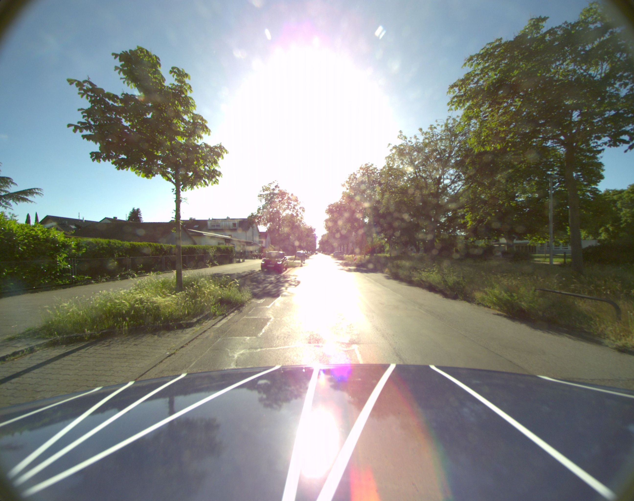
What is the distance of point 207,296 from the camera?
6074 mm

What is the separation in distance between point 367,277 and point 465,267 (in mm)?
4929

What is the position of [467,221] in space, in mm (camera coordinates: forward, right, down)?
(20901, 14033, -2919)

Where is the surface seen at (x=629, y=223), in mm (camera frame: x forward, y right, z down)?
(21317, 29836, -2778)

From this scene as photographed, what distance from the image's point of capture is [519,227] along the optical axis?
17.7 m

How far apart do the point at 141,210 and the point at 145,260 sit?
7252 cm

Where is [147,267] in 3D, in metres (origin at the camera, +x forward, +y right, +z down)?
(12.47, -9.54, 0.84)

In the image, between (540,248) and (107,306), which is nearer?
(107,306)

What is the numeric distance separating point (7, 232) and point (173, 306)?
6479 millimetres

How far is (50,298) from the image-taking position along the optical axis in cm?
724

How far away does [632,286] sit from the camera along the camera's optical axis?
530 centimetres

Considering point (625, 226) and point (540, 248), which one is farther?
point (540, 248)

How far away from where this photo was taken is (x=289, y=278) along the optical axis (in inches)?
529

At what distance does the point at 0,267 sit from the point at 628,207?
45.2 metres

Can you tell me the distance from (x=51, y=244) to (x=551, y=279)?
1741 cm

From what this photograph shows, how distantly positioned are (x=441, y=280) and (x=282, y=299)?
6.36 meters

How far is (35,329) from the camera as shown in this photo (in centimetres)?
438

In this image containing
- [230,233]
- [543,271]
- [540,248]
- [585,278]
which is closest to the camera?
[585,278]

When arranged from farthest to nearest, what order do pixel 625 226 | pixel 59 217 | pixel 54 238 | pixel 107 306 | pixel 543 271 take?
1. pixel 59 217
2. pixel 625 226
3. pixel 543 271
4. pixel 54 238
5. pixel 107 306

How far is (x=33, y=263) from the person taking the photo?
7.43m

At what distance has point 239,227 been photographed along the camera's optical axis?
53.3 metres

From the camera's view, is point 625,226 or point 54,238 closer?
point 54,238

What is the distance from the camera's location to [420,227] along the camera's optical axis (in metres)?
37.8
